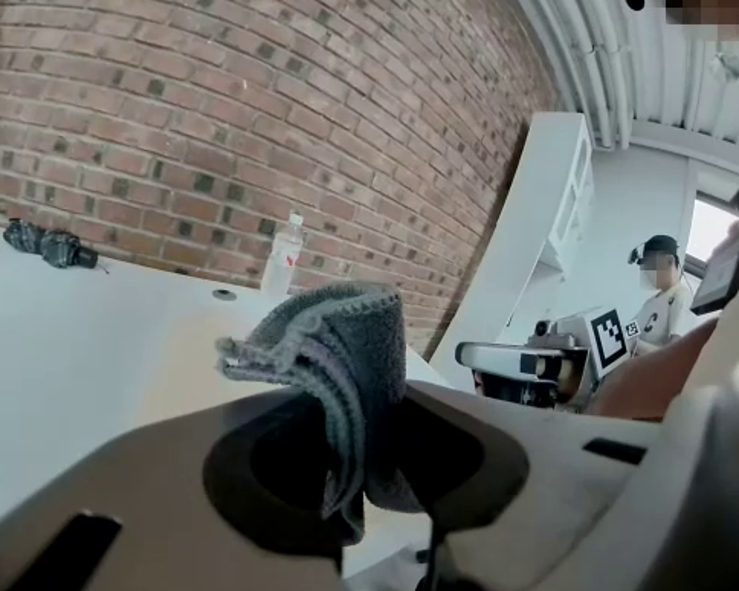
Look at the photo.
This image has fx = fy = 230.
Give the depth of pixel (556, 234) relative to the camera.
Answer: ~876mm.
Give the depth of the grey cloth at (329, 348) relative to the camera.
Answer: ~71mm.
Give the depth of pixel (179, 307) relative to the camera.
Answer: ~374mm.
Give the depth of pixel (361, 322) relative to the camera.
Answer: ~72mm.
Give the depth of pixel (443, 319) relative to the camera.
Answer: ~1230mm.
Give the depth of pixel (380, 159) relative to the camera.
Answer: ~634mm.
